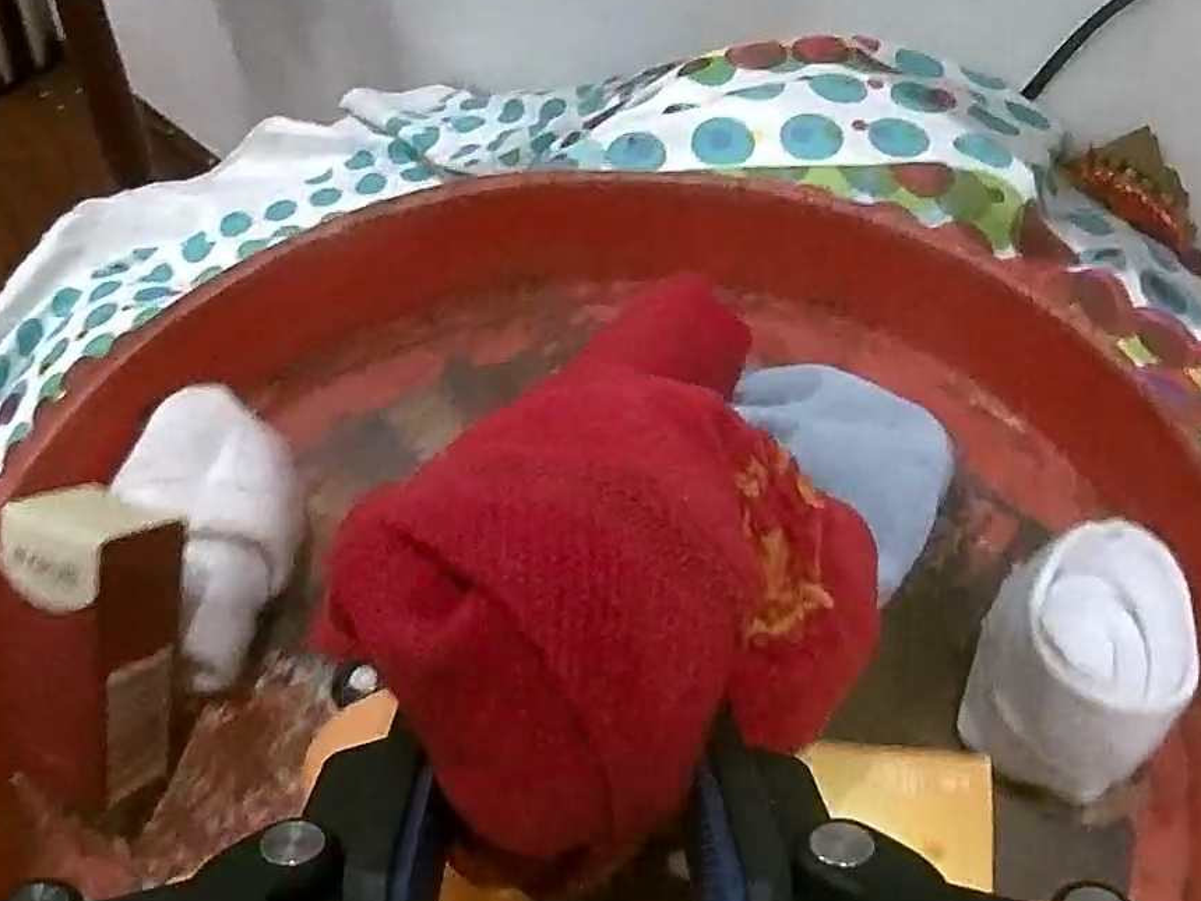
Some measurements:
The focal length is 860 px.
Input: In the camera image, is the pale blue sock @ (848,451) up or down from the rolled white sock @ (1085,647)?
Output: up
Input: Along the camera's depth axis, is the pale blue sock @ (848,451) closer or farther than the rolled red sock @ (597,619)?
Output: farther
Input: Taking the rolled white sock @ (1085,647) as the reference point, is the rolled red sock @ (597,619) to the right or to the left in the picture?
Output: left
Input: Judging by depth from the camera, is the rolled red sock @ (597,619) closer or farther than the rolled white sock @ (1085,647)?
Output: closer
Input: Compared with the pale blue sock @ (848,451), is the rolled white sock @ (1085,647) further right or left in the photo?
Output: right
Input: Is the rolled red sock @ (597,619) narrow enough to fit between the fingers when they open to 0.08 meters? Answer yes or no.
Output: yes
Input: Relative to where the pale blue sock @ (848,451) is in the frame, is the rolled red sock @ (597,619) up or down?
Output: down
